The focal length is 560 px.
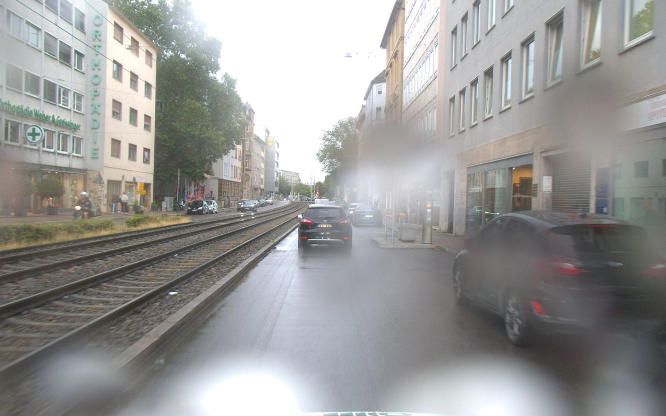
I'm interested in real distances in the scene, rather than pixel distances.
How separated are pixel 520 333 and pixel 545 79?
39.0 feet

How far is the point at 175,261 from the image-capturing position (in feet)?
48.7

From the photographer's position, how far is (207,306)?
26.8ft

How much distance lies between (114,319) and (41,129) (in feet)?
114

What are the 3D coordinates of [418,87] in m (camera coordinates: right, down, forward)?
(5.33, -7.43, 37.13)

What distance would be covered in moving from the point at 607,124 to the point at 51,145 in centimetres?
3988

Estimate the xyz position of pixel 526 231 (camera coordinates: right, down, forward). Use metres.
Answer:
(2.17, 0.29, 6.46)

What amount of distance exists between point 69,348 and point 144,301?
8.09 ft

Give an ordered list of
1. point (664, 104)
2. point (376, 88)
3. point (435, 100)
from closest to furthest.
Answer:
point (664, 104) → point (435, 100) → point (376, 88)

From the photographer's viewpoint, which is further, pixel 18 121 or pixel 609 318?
pixel 18 121

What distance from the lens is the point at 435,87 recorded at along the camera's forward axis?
31125 mm

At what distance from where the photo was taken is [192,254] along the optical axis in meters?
16.7

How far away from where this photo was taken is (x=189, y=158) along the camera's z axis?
64.0 meters

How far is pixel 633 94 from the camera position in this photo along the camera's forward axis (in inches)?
460

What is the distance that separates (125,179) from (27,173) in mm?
12437

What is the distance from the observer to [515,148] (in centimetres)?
1878

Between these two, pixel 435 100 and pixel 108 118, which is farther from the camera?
pixel 108 118

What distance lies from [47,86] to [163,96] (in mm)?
23678

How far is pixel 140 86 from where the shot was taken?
55.1 m

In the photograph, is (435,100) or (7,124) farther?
(7,124)

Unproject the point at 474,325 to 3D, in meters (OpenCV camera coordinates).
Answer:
(1.77, 1.51, 7.32)

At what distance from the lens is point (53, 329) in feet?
23.6

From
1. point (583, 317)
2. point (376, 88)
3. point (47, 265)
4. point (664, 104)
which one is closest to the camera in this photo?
point (583, 317)
